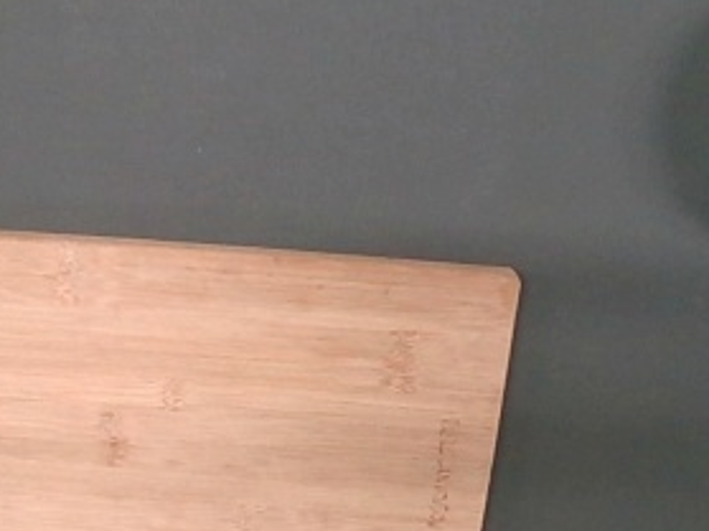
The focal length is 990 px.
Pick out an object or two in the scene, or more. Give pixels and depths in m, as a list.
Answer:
- cutting board (202, 473): 0.548 m

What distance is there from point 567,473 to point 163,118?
0.301 metres

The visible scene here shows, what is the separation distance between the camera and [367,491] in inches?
21.84

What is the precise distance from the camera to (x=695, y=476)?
57.3 cm

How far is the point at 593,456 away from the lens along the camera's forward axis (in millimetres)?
567

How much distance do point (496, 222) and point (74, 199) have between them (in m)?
0.223

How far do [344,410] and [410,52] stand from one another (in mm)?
192

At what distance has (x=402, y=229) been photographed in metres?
0.528

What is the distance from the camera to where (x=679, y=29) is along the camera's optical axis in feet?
1.671

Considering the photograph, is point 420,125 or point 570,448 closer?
point 420,125

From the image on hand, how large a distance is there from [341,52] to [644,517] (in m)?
0.317

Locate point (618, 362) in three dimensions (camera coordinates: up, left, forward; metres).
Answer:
(-0.054, -0.144, 0.552)

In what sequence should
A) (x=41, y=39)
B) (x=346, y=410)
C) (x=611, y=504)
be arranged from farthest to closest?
(x=611, y=504)
(x=346, y=410)
(x=41, y=39)

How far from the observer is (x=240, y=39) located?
1.641 feet

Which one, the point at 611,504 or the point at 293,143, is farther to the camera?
the point at 611,504

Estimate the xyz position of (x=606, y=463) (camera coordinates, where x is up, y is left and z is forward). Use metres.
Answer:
(-0.114, -0.143, 0.569)

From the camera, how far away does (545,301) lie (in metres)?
0.541

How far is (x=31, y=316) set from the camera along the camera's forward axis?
1.703ft
